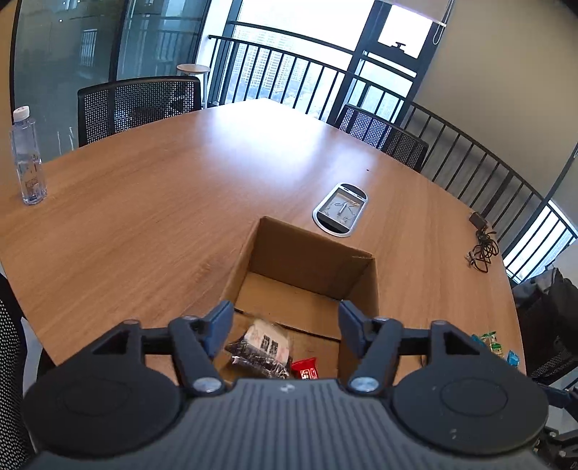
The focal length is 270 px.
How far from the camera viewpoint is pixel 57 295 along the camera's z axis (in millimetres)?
252

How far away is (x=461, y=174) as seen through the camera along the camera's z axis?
153.2 cm

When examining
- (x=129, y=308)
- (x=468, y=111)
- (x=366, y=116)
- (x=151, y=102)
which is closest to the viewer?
(x=129, y=308)

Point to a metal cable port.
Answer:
[340,210]

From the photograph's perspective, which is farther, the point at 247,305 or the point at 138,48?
the point at 138,48

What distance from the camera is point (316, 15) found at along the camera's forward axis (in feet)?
5.084

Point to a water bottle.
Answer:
(27, 159)

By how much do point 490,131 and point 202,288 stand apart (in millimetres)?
1973

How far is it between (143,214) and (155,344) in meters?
0.380

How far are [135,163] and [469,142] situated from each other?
6.103ft

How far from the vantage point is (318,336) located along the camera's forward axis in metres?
0.336

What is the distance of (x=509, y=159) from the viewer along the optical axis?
1.320m

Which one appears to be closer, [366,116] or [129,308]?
[129,308]

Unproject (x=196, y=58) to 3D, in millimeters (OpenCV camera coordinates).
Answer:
(-788, -1634, 1867)

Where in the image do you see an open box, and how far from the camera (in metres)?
(311, 253), 0.343 metres

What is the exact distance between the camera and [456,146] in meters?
1.463

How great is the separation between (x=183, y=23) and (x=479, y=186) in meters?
2.642

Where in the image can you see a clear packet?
(266, 349)

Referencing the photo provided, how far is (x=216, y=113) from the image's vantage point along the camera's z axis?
824mm

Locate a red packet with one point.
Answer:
[305, 368]

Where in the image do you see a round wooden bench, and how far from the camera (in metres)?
[152, 203], 0.430 metres

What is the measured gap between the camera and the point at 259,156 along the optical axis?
0.669 meters

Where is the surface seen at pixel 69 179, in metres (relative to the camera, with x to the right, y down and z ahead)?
(-0.437, -0.131, 0.404)
